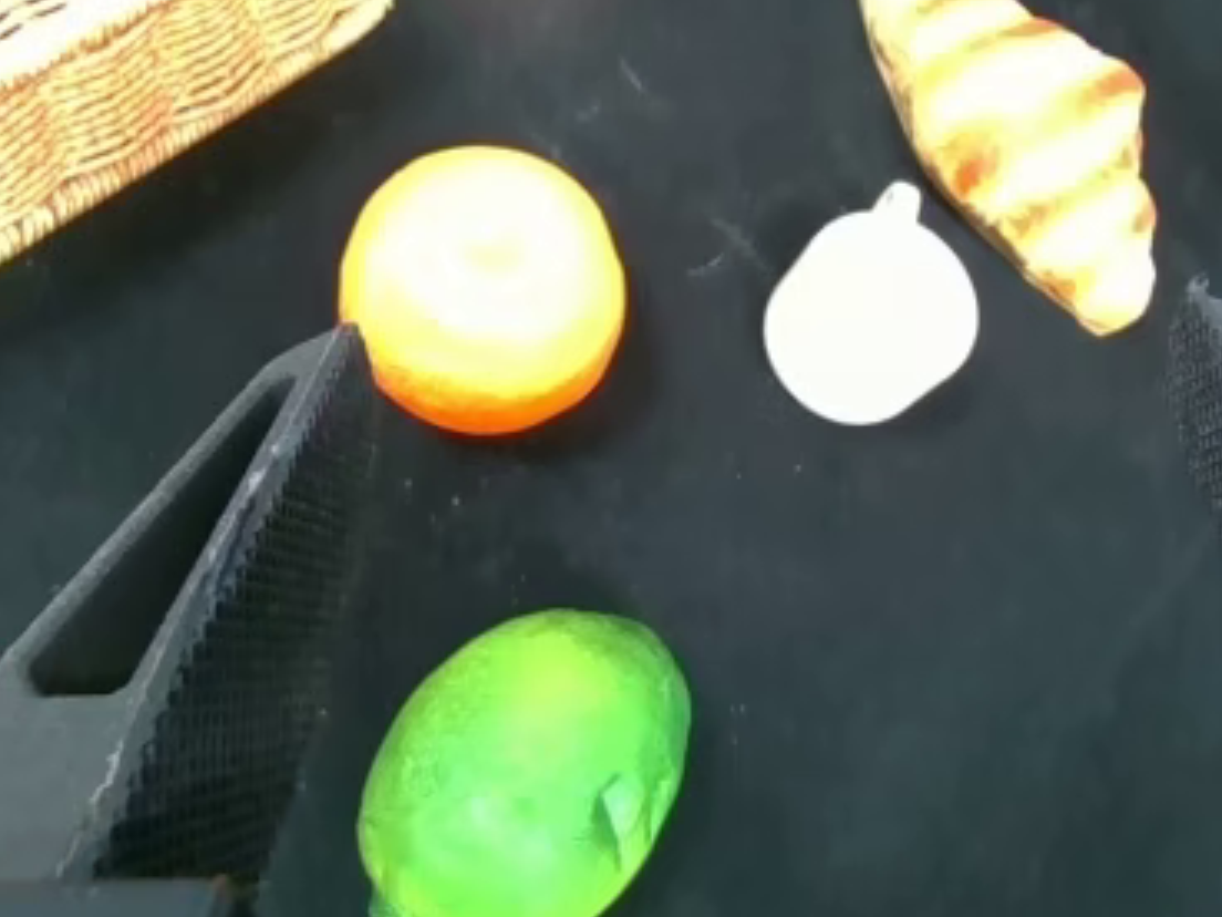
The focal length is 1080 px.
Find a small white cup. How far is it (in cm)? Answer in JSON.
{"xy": [871, 313], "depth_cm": 30.2}
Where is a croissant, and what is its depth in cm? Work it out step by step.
Location: (1011, 127)
Endpoints: (946, 194), (1091, 48)
Size in the image = sqrt((1091 - 946)**2 + (194 - 48)**2) = 206 px
Real size ~ 6.7 cm
Distance from the camera = focal length * real size / size in the image = 1080 * 6.7 / 206 = 35.1 cm
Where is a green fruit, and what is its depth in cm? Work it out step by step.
Location: (529, 785)
Endpoints: (389, 726), (648, 855)
Size in the image = sqrt((648 - 389)**2 + (855 - 726)**2) = 289 px
Real size ~ 6.2 cm
Distance from the camera = focal length * real size / size in the image = 1080 * 6.2 / 289 = 23.2 cm
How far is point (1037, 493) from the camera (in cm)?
33.9
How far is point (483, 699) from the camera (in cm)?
22.2
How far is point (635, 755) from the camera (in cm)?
22.8
